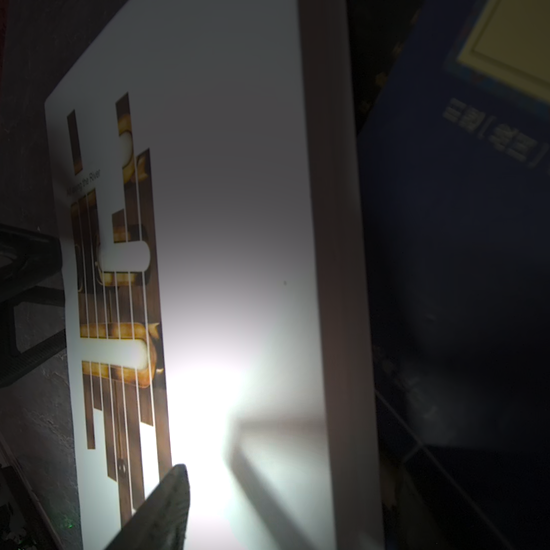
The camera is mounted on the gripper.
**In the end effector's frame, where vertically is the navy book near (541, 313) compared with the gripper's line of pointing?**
0.052m up.

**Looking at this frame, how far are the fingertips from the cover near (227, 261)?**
0.062m.

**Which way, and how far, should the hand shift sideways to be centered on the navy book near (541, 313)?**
0.054m to the right.

